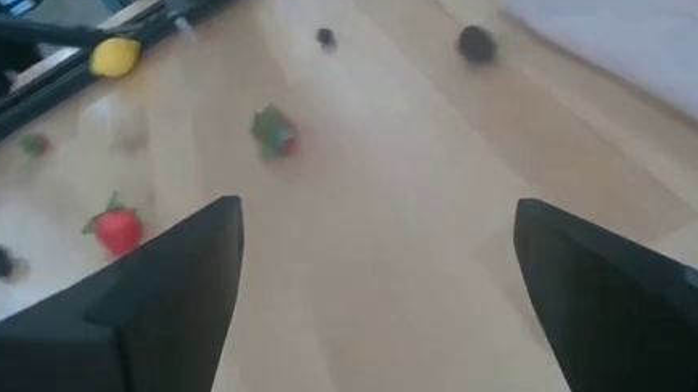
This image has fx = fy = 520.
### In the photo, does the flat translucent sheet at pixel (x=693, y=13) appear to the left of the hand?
No

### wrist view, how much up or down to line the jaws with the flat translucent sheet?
Up by 2 cm

